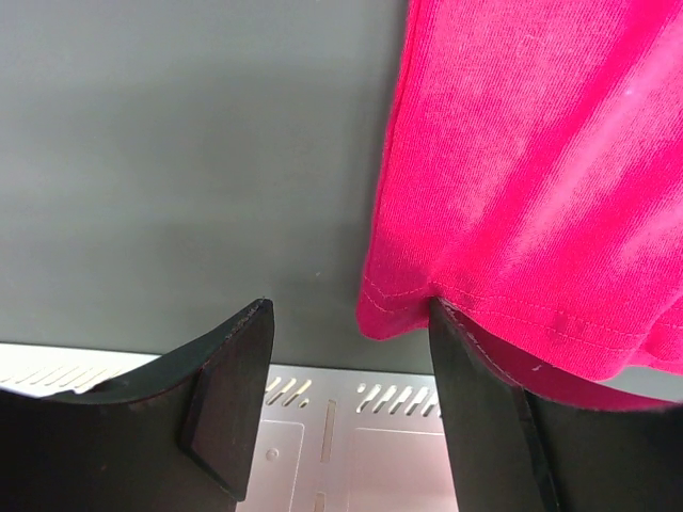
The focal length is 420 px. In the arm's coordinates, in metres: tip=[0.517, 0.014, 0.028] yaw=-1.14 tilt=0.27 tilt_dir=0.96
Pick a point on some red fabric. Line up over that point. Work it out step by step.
Red fabric: pixel (529, 205)
Spot straight below the gripper: (351, 303)
Gap right in the picture ≈ 0.052 m
Gap up in the picture ≈ 0.044 m
Picture right, in the arm's axes = (cos(yaw), sin(yaw)) = (cos(-1.14), sin(-1.14)) = (0.418, -0.909)
Picture up, in the arm's axes = (-sin(yaw), cos(yaw)) = (0.909, 0.418)
Move = gap right * picture right + gap up * picture up = 0.052 * (0.418, -0.909) + 0.044 * (0.909, 0.418) = (0.062, -0.029) m
Target = tip + move = (0.517, 0.014) + (0.062, -0.029) = (0.579, -0.015) m
Length of the move = sqrt(0.062^2 + (-0.029)^2) = 0.068 m
Already lined up (within 0.02 m)? 0.068 >= 0.02, so no
